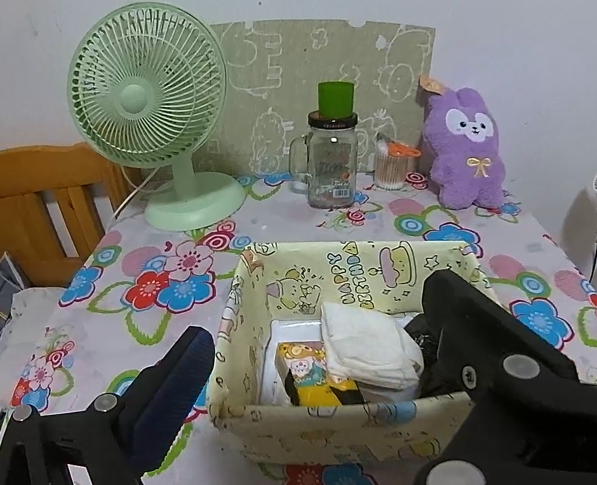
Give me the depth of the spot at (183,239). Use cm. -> It's about 48.1 cm away.
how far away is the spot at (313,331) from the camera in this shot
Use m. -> It's about 0.320 m away.
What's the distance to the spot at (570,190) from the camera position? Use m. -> 0.648 m from the camera.
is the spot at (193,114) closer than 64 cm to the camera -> yes
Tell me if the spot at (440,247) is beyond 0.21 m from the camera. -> yes
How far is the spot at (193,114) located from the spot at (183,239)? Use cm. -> Just about 18.1 cm.
